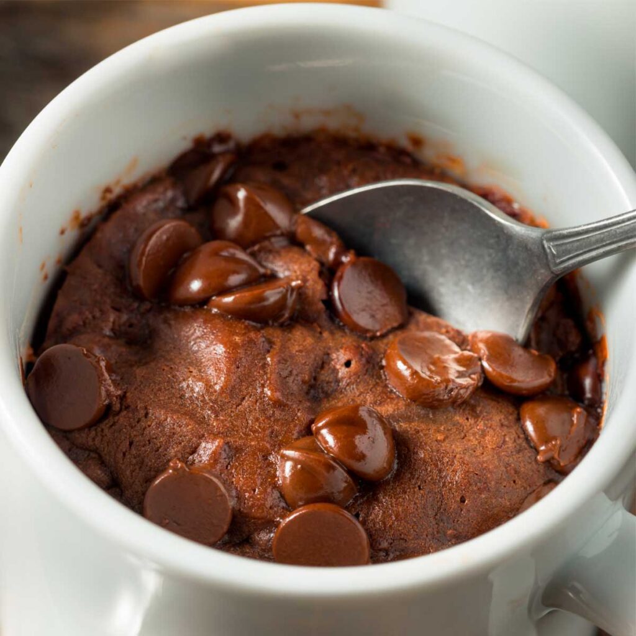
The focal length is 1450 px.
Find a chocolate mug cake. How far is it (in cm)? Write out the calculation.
Pixel: (297, 368)
Opposite edges: (61, 292), (578, 457)
Apparent size = √((578 - 61)² + (457 - 292)²) = 543 px
Physical size ≈ 7.3 cm
Depth = focal length · physical size / apparent size = 1450 · 7.3 / 543 = 19.5 cm
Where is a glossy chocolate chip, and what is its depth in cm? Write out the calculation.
Pixel: (320, 537)
Opposite edges: (274, 536), (367, 540)
Apparent size = √((367 - 274)² + (540 - 536)²) = 93 px
Physical size ≈ 1.1 cm
Depth = focal length · physical size / apparent size = 1450 · 1.1 / 93 = 17.2 cm
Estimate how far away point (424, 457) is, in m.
0.189
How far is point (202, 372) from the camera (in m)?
0.193
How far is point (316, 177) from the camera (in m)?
0.225
